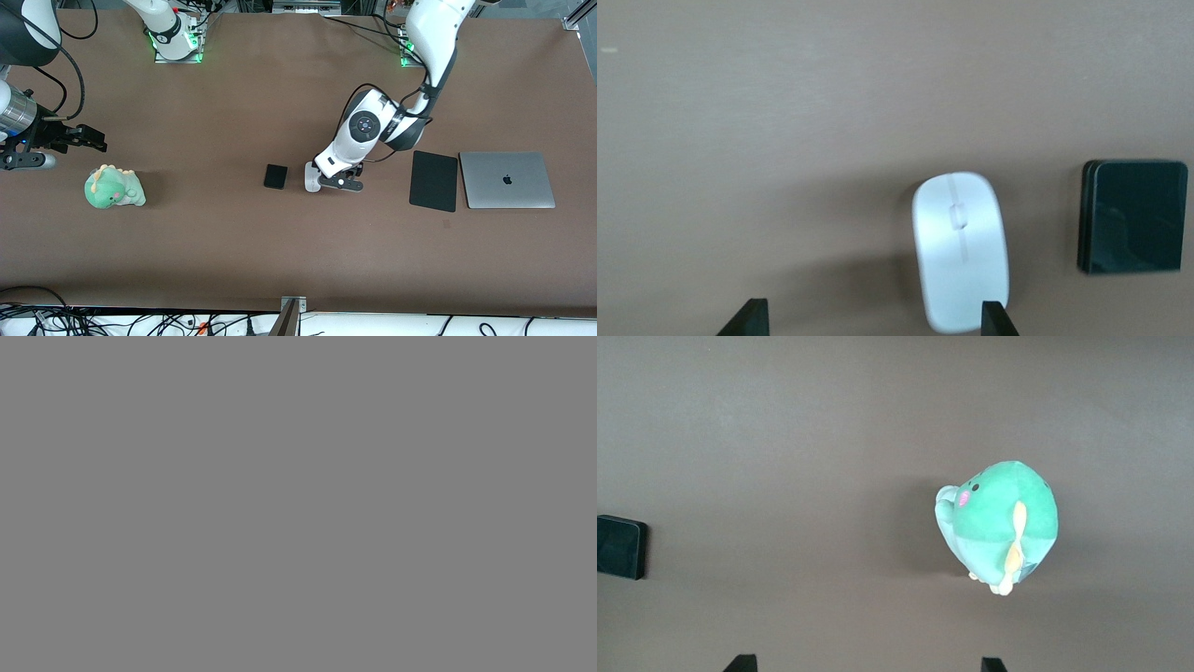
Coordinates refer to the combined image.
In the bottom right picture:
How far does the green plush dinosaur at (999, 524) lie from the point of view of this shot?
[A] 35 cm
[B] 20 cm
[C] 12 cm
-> A
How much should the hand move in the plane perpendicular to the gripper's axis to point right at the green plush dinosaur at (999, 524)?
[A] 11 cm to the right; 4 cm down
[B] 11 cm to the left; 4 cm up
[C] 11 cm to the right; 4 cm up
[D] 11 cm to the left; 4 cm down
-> C
